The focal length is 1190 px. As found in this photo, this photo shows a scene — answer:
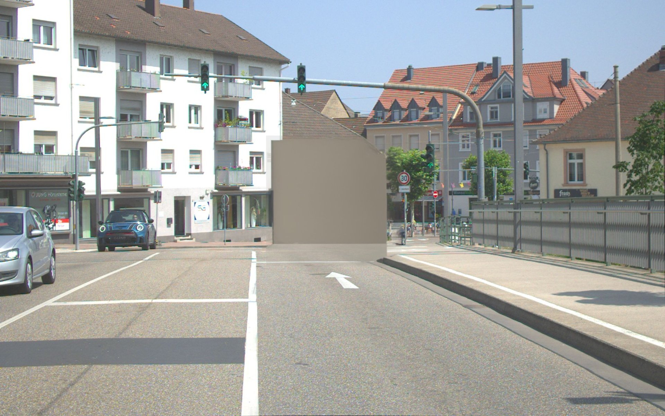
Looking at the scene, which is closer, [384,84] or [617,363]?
[617,363]

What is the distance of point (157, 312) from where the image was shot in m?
15.3

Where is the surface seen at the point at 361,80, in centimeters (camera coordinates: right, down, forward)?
(99, -393, 3811)

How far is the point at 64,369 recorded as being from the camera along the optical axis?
34.1ft

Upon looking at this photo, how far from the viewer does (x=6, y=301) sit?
17.9 meters

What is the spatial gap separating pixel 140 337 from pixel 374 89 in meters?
21.9

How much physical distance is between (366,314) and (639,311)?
3.39 m

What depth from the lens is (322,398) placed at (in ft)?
29.1

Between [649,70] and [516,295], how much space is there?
6200 centimetres

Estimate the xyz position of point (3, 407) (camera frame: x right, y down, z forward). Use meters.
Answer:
(-2.33, 1.45, 8.49)

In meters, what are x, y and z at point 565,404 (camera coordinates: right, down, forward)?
(1.75, 1.47, 8.80)

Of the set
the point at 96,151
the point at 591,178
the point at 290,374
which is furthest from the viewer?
the point at 591,178

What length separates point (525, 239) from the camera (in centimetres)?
2957

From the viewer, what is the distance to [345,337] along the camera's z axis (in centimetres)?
1268

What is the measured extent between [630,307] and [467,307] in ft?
8.57

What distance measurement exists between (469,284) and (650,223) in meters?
3.45

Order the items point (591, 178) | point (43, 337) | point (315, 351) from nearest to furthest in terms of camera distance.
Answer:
point (315, 351), point (43, 337), point (591, 178)

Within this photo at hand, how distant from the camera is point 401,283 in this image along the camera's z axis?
21250 millimetres

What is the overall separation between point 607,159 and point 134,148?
2830 cm

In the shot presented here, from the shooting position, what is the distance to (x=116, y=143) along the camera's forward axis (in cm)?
6738

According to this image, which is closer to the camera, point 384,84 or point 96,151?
point 384,84

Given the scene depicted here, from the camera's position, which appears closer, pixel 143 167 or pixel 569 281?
pixel 569 281

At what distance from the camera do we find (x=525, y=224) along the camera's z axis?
1159 inches
